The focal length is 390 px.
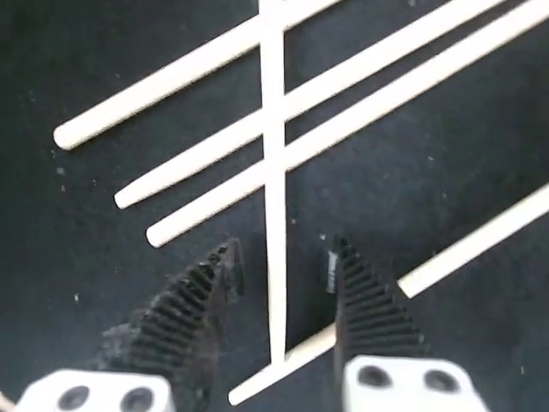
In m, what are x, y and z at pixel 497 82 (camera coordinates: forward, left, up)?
(0.118, -0.069, 0.035)

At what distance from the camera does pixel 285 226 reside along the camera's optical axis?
12.9 centimetres

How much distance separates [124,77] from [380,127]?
76 mm

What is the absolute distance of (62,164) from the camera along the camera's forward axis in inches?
4.65

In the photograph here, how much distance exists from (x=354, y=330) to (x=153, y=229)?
0.230 ft

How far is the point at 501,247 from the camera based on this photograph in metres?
0.137

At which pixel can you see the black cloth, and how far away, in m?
(69, 51), 0.107 m

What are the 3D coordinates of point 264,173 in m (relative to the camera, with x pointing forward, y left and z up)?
(0.121, 0.002, 0.008)

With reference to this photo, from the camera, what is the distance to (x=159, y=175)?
118mm

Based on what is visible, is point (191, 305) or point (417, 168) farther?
point (417, 168)

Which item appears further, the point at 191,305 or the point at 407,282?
the point at 407,282

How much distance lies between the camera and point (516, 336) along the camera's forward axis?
0.493ft

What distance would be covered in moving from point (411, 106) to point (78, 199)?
0.106 metres

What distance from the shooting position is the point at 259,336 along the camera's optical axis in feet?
0.469

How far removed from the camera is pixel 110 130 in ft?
0.379

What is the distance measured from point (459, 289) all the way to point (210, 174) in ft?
0.321

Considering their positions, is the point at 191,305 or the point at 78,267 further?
the point at 78,267

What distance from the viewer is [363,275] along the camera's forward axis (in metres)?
0.105
